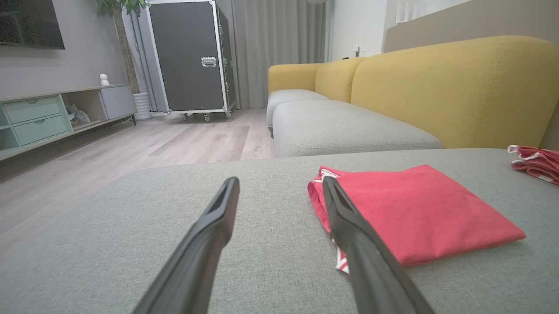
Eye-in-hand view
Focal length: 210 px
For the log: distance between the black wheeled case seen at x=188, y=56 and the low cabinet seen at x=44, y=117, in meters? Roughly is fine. 1.40 m
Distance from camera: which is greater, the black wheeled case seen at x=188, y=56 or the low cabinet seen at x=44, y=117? The black wheeled case
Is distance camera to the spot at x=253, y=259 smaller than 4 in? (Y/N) N
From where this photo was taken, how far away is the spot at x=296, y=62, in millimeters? 3454 mm
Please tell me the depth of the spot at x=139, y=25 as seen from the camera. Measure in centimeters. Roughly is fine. 300 cm
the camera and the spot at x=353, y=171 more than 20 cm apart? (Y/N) Y
